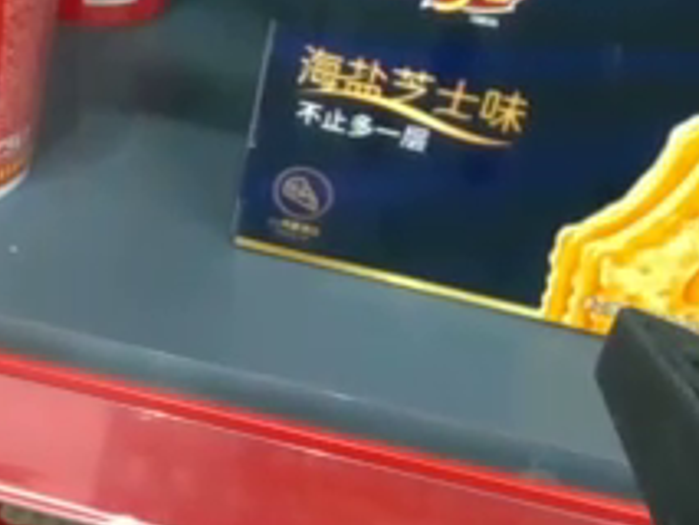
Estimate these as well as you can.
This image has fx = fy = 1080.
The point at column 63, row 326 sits 11.1 inches from the camera.
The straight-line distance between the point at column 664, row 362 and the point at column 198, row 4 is 14.1 inches.
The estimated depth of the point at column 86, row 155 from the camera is 13.8 inches.
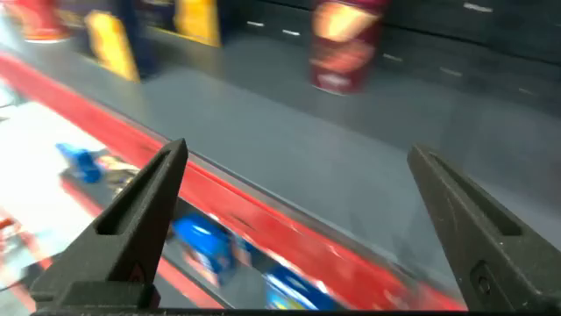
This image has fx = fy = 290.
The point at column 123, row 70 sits 16.0 inches from the camera.
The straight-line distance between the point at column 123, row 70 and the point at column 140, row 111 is 4.1 inches.
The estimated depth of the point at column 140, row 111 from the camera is 13.8 inches.
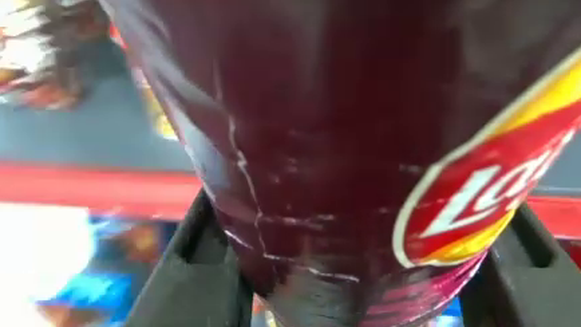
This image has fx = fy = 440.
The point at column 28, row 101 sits 16.6 inches from the camera.
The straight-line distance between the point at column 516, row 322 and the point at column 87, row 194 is 15.2 inches.
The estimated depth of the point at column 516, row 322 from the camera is 2.7 inches.
